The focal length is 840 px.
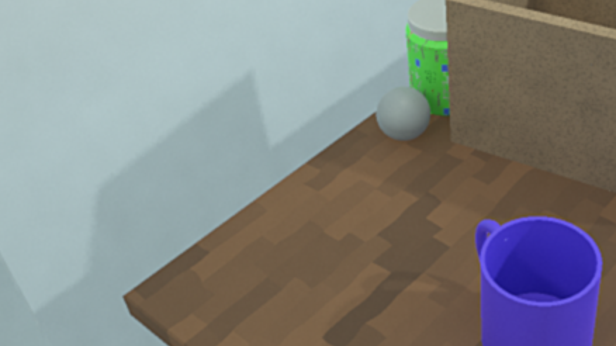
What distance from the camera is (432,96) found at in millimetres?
885

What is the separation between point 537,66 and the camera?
2.438 feet

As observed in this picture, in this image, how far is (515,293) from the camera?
695 mm

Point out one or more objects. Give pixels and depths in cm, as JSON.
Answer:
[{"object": "ball", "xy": [402, 113], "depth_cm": 84.3}, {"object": "mug", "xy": [537, 274], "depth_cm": 68.1}]

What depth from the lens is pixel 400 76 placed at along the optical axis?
4.723 feet

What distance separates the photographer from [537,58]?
0.737 m

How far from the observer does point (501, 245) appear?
25.54 inches

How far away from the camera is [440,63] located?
0.854 m
